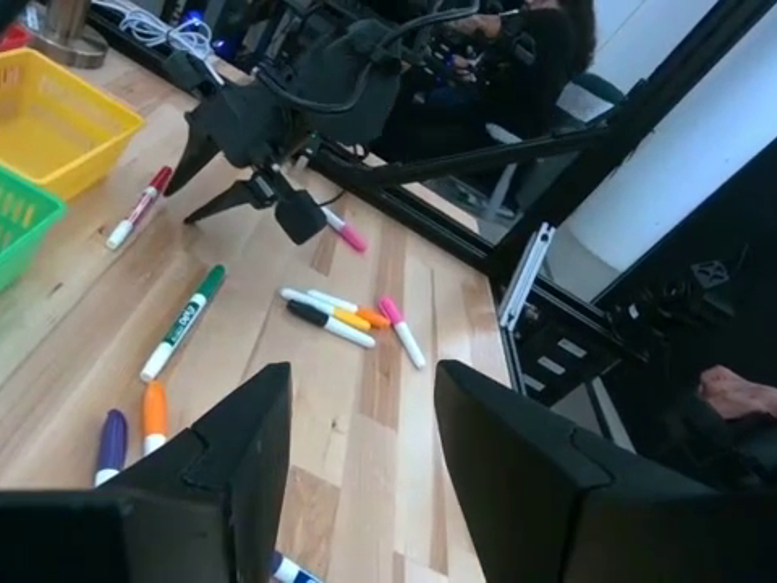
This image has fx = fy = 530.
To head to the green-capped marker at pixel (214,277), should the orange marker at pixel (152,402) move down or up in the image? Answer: up
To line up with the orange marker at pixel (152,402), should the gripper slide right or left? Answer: left
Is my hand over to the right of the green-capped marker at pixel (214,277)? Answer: yes
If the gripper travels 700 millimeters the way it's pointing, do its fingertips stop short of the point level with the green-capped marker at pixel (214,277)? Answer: no
